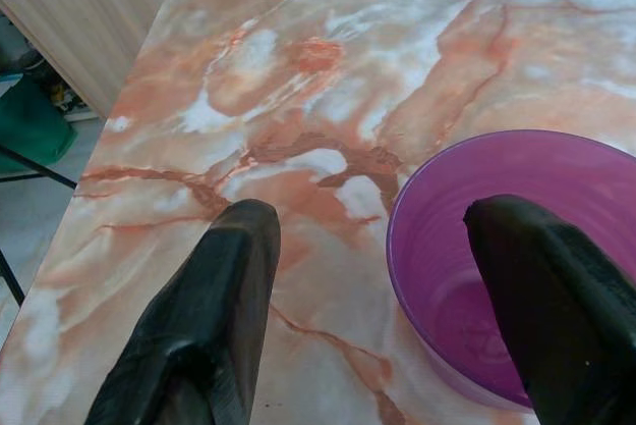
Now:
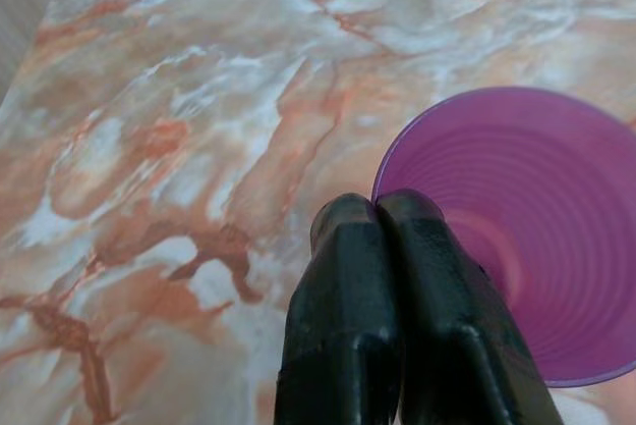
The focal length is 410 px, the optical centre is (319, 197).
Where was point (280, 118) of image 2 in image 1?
[440, 55]
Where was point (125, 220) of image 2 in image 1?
[278, 125]
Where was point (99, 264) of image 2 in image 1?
[251, 159]
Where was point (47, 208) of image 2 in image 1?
[204, 101]
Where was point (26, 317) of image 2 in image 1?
[186, 191]
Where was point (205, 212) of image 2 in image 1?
[356, 131]
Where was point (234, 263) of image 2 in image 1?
[383, 183]
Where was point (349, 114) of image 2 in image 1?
[516, 63]
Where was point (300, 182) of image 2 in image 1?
[457, 121]
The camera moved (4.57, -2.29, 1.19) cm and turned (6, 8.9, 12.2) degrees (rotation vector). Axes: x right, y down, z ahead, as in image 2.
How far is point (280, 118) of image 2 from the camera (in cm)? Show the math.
In image 1: (440, 55)
Lens distortion: small
Corrected for the turn = (440, 55) rotated by (-6, -8.9, -12.2) degrees = (345, 90)
Disparity in x = 345 − 280 = 65 px
Pixels from centre = 345 − 319 = 26 px
Depth = (focal length × move right − pixels from centre × move ahead) ÷ disparity = (410 × 4.57 − 26 × 1.19) ÷ 65 = (1873.7 − 30.94) ÷ 65 = 1842.76 ÷ 65 = 28.4 cm
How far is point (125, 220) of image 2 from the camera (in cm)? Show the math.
In image 1: (278, 125)
Lens distortion: small
Corrected for the turn = (278, 125) rotated by (-6, -8.9, -12.2) degrees = (203, 184)
Disparity in x = 203 − 125 = 78 px
Pixels from centre = 203 − 319 = -116 px
Depth = (focal length × move right − pixels from centre × move ahead) ÷ disparity = (410 × 4.57 − (-116) × 1.19) ÷ 78 = (1873.7 − (-138.04)) ÷ 78 = 2011.74 ÷ 78 = 25.8 cm
